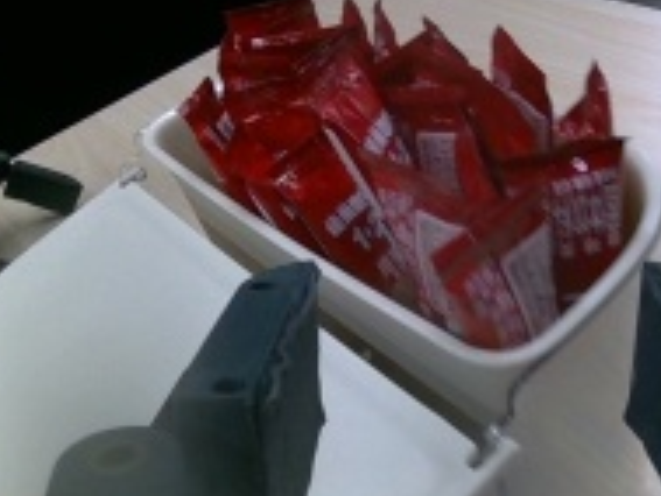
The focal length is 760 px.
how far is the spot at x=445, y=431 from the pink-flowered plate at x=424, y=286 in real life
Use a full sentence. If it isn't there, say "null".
null
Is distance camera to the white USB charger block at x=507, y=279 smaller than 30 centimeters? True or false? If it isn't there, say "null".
null
Locate a white container and estimate the distance from the camera (cm). If it isn't there, say "null".
x=582, y=330, 14 centimeters
